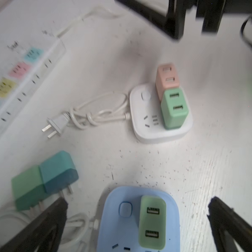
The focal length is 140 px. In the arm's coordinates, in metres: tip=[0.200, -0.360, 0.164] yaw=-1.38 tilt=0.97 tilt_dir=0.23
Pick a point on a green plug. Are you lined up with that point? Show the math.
Green plug: at (151, 222)
Going straight down, the gripper lands at: (139, 205)
Error right in the image ≈ 0.011 m
Error up in the image ≈ -0.014 m
Image right, in the arm's axes = (cos(yaw), sin(yaw)) = (cos(-1.38), sin(-1.38)) = (0.190, -0.982)
Image up, in the arm's axes = (-sin(yaw), cos(yaw)) = (0.982, 0.190)
Move = error right · image right + error up · image up = 0.011 · (0.190, -0.982) + (-0.014) · (0.982, 0.190) = (-0.012, -0.013) m
New position = tip + move = (0.200, -0.360) + (-0.012, -0.013) = (0.188, -0.373) m
Length of the move = √((-0.012)² + (-0.013)²) = 0.018 m
Lined up (within 0.02 m)? 0.018 < 0.02, so yes
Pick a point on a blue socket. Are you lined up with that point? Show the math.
Blue socket: at (109, 229)
Going straight down, the gripper lands at: (139, 205)
Error right in the image ≈ -0.040 m
Error up in the image ≈ -0.025 m
Image right, in the arm's axes = (cos(yaw), sin(yaw)) = (cos(-1.38), sin(-1.38)) = (0.190, -0.982)
Image up, in the arm's axes = (-sin(yaw), cos(yaw)) = (0.982, 0.190)
Move = error right · image right + error up · image up = -0.040 · (0.190, -0.982) + (-0.025) · (0.982, 0.190) = (-0.032, 0.035) m
New position = tip + move = (0.200, -0.360) + (-0.032, 0.035) = (0.168, -0.325) m
Length of the move = √((-0.032)² + 0.035²) = 0.047 m
Lined up (within 0.02 m)? 0.047 ≥ 0.02, so no
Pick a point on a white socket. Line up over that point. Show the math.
White socket: at (146, 128)
Going straight down, the gripper lands at: (139, 205)
Error right in the image ≈ 0.012 m
Error up in the image ≈ 0.099 m
Image right, in the arm's axes = (cos(yaw), sin(yaw)) = (cos(-1.38), sin(-1.38)) = (0.190, -0.982)
Image up, in the arm's axes = (-sin(yaw), cos(yaw)) = (0.982, 0.190)
Move = error right · image right + error up · image up = 0.012 · (0.190, -0.982) + 0.099 · (0.982, 0.190) = (0.099, 0.007) m
New position = tip + move = (0.200, -0.360) + (0.099, 0.007) = (0.299, -0.353) m
Length of the move = √(0.099² + 0.007²) = 0.099 m
Already lined up (within 0.02 m)? 0.099 ≥ 0.02, so no
